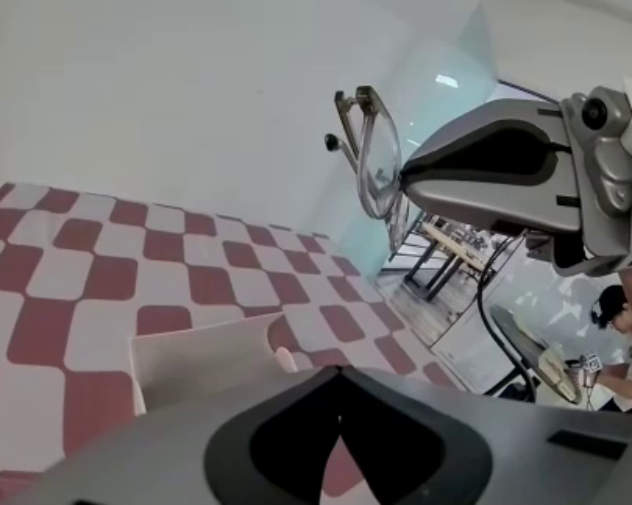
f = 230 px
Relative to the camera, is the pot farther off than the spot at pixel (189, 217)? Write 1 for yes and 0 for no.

I can't see the pot here.

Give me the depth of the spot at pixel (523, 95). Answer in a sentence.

The range from the camera to the spot at pixel (523, 95) is 140 cm.

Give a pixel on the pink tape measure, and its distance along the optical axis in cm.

I can't see the pink tape measure here.

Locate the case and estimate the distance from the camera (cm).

(208, 357), 22 cm

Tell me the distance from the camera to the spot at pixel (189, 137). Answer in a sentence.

From the lens, the spot at pixel (189, 137) is about 85 cm away.

